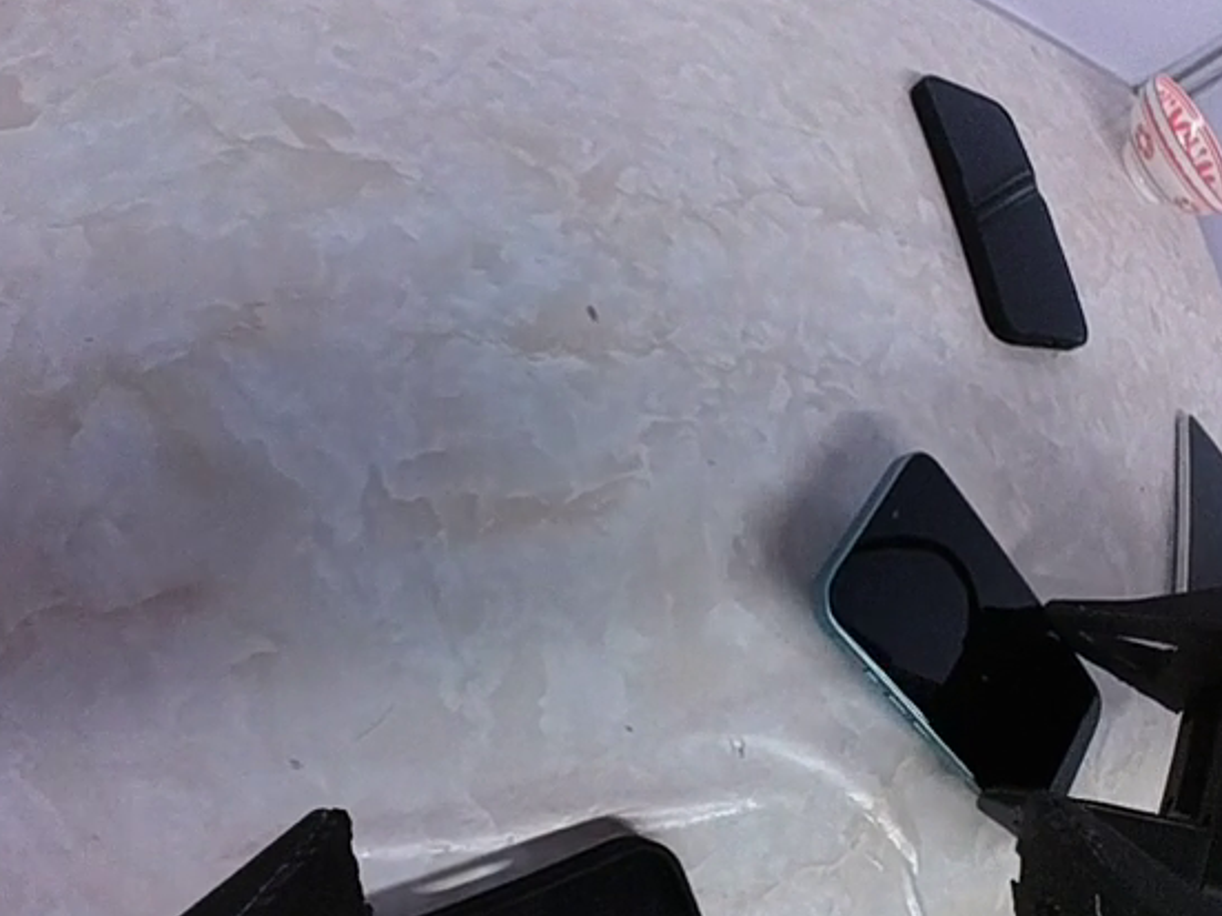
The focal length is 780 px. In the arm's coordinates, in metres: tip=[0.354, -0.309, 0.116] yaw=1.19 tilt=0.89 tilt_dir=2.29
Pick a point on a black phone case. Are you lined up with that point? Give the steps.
Black phone case: pixel (1027, 300)
Where the gripper would land if lowered vertically: (480, 785)
Error right in the picture ≈ 0.241 m
Error up in the picture ≈ 0.194 m
Picture right, in the arm's axes = (cos(yaw), sin(yaw)) = (cos(1.19), sin(1.19)) = (0.372, 0.928)
Picture up, in the arm's axes = (-sin(yaw), cos(yaw)) = (-0.928, 0.372)
Move = error right × picture right + error up × picture up = 0.241 × (0.372, 0.928) + 0.194 × (-0.928, 0.372) = (-0.090, 0.296) m
New position = tip + move = (0.354, -0.309) + (-0.090, 0.296) = (0.264, -0.013) m
Distance to move = √((-0.090)² + 0.296²) = 0.309 m
Lined up (within 0.02 m)? 0.309 ≥ 0.02, so no
